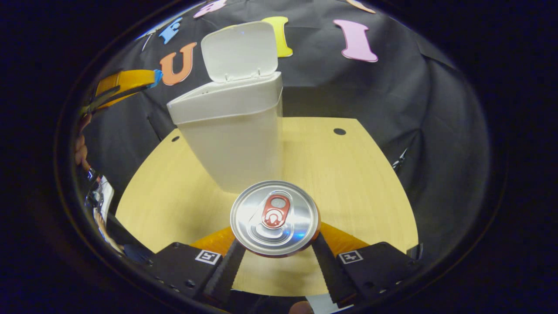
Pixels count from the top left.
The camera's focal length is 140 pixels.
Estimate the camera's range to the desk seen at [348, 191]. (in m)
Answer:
0.329 meters
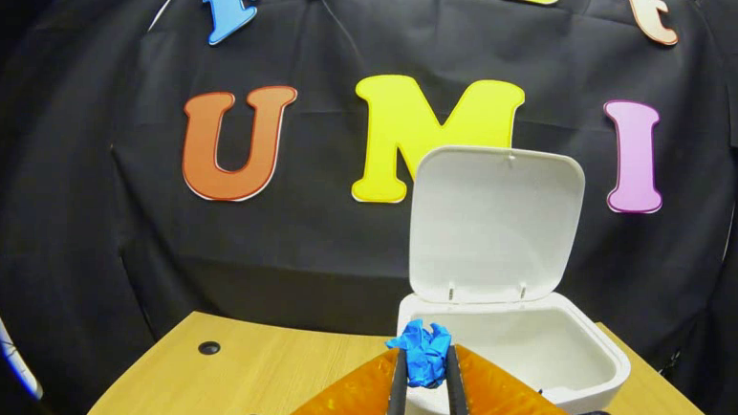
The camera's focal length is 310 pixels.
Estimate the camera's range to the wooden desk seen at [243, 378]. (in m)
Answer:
0.467 meters
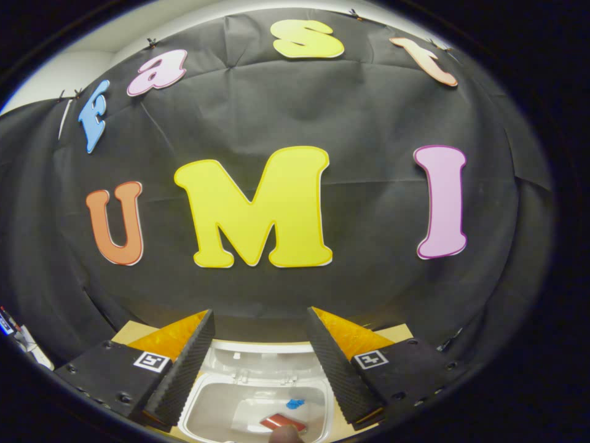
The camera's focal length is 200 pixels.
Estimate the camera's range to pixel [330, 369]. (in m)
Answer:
0.078 meters
